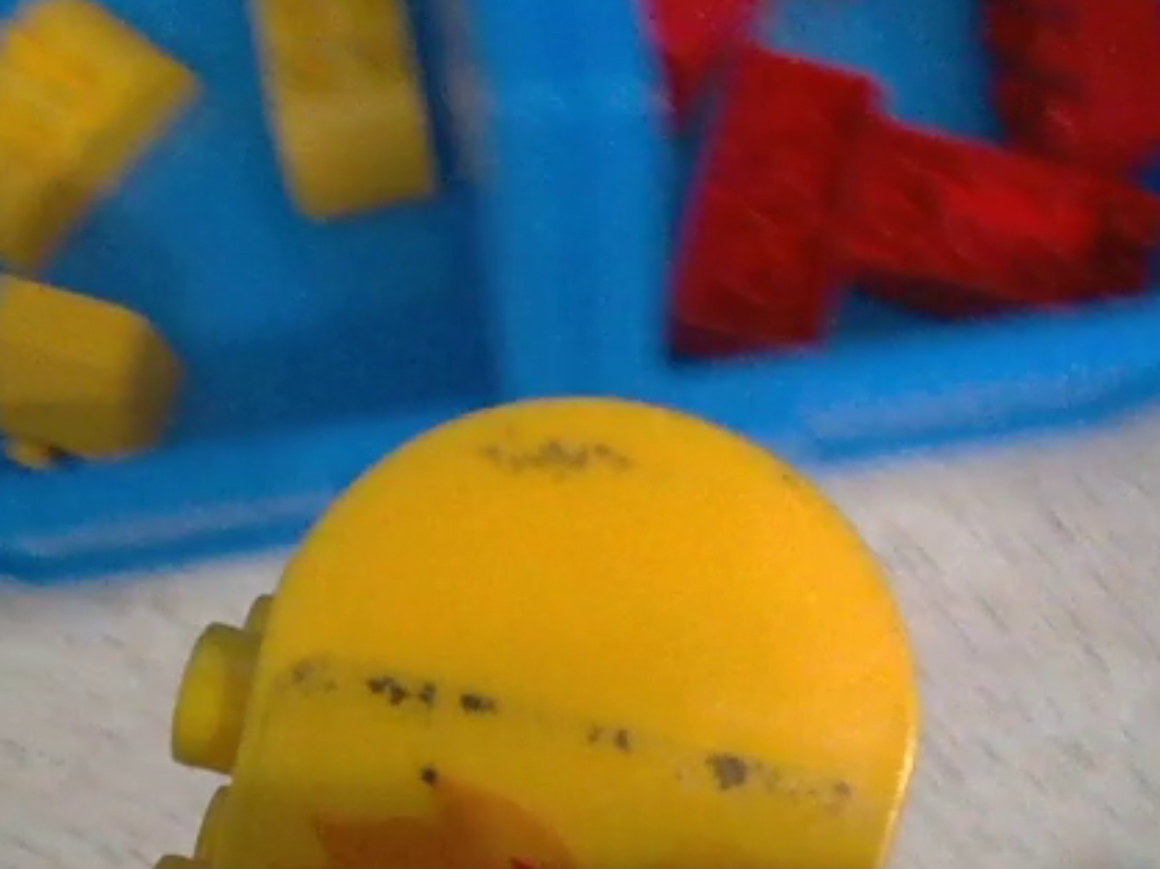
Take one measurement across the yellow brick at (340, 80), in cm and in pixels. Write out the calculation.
True span ≈ 3.3 cm
Opposite edges: (266, 95), (416, 66)
Apparent span = √((416 - 266)² + (95 - 66)²) = 153 px
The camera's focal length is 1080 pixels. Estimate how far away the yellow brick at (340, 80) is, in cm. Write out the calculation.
Depth = focal length · true span / apparent span = 1080 · 3.3 / 153 = 23.3 cm
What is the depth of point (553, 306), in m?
0.161
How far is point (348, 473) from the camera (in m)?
0.188
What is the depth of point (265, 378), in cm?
24.8
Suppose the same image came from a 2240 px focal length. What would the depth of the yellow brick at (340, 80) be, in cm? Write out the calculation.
Depth = focal length · true span / apparent span = 2240 · 3.3 / 153 = 48.3 cm
